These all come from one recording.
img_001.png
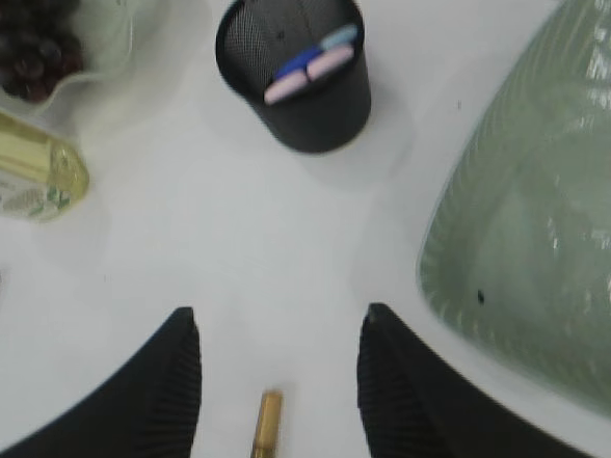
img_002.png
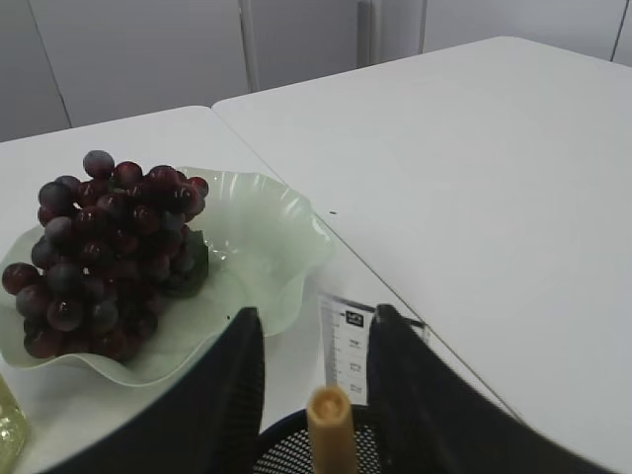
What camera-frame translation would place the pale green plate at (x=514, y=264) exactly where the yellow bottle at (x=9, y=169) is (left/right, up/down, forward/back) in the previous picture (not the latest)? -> 0.318 m to the left, 0.060 m up and 0.001 m forward.
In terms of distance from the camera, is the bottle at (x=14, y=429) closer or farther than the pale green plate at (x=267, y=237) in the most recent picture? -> Closer.
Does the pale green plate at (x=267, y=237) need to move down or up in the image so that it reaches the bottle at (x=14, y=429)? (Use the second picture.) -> Down.
